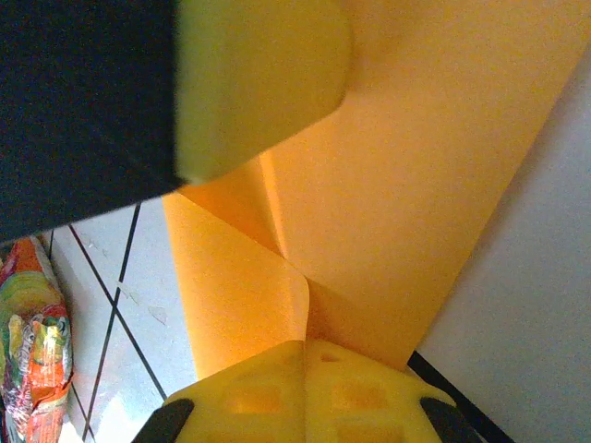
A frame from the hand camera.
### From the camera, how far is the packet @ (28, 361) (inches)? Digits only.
8.1

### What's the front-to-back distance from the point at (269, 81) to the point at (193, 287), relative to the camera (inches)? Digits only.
3.1

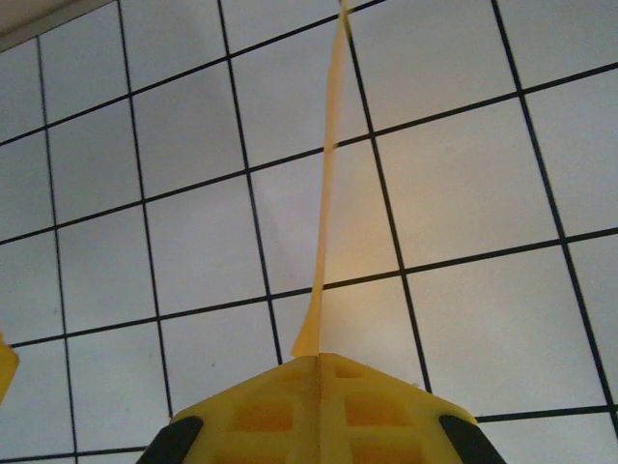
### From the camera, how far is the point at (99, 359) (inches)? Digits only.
12.8

